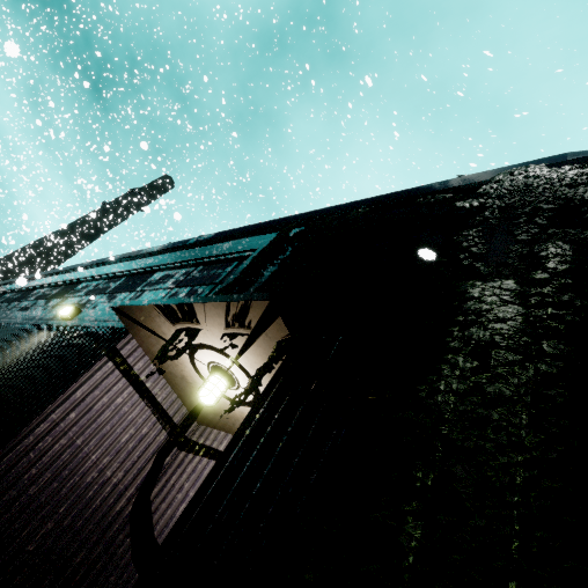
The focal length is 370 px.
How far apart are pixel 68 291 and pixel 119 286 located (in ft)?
10.1

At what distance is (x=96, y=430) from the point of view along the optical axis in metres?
4.86

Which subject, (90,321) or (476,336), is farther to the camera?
(90,321)

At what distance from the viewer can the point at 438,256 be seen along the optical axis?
3672 millimetres

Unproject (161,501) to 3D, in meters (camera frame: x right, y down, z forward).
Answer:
(-1.85, 2.88, 5.19)

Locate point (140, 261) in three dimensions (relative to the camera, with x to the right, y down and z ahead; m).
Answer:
(-3.79, -0.81, 8.81)

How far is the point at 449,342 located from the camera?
2.29m

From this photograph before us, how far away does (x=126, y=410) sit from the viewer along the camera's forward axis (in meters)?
5.21

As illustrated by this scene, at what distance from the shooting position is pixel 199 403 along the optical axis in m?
5.59

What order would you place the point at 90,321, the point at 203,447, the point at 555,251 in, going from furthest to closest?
the point at 90,321, the point at 203,447, the point at 555,251

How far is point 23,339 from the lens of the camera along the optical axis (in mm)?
7356

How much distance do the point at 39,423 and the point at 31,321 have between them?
5.24 m

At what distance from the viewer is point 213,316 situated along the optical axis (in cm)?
387

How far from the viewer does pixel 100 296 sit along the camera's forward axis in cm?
820

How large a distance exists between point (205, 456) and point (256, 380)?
309 cm

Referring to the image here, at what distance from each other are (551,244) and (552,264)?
288 millimetres

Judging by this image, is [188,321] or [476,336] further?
[188,321]

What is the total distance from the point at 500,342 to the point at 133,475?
5184 mm

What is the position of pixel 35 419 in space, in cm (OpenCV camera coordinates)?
(-310, 150, 429)

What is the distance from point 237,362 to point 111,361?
2078mm

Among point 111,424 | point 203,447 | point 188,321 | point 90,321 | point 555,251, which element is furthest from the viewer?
point 90,321

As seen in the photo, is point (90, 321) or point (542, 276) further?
point (90, 321)

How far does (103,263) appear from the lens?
1019 cm
